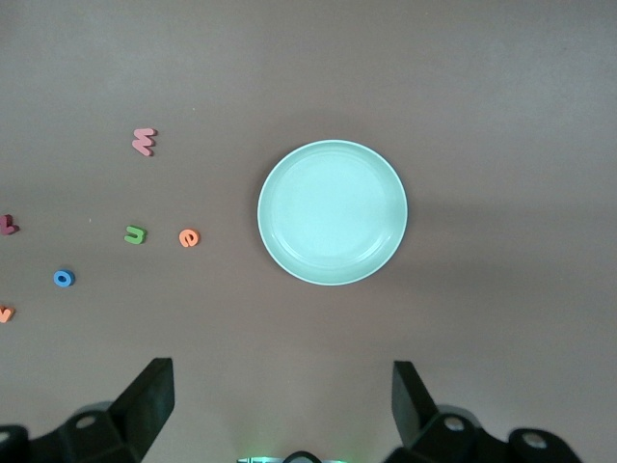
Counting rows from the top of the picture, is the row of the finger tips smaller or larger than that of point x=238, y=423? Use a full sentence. The row number is smaller for the finger tips.
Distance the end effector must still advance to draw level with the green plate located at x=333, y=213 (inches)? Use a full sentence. Ignoring sideways offset, the green plate is ahead of the fingertips along the approach axis by 14.2 in.
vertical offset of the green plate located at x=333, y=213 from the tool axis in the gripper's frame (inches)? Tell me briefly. It's 1.8 in up in the gripper's frame.
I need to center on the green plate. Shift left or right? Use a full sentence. In the photo, the green plate is found to the right of the gripper.
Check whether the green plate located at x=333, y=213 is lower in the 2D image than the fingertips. No.
